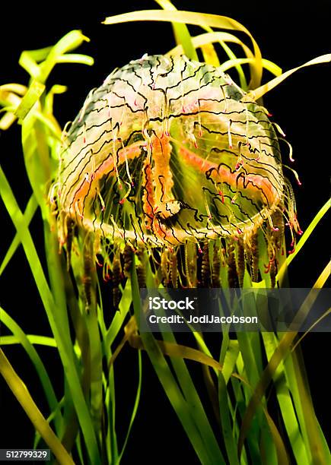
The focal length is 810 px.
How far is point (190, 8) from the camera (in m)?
0.434
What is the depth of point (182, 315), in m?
0.417
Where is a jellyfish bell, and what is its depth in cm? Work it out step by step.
Location: (170, 158)
Edges: (61, 156), (280, 160)
Size in pixels = √((280 - 61)² + (160 - 156)²) = 219 px
Actual size ≈ 11.3 cm
Depth = focal length · actual size / size in pixels = 810 · 11.3 / 219 = 41.8 cm
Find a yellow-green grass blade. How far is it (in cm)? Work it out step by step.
Location: (172, 385)
Edges: (132, 260), (208, 464)
Size in pixels = √((208 - 132)² + (464 - 260)²) = 218 px
Actual size ≈ 11.1 cm
Depth = focal length · actual size / size in pixels = 810 · 11.1 / 218 = 41.2 cm
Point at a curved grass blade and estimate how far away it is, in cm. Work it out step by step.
Location: (197, 22)
Edges: (107, 17), (259, 51)
Size in pixels = √((259 - 107)² + (51 - 17)²) = 156 px
Actual size ≈ 8.1 cm
Depth = focal length · actual size / size in pixels = 810 · 8.1 / 156 = 42.1 cm
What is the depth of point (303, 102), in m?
0.426
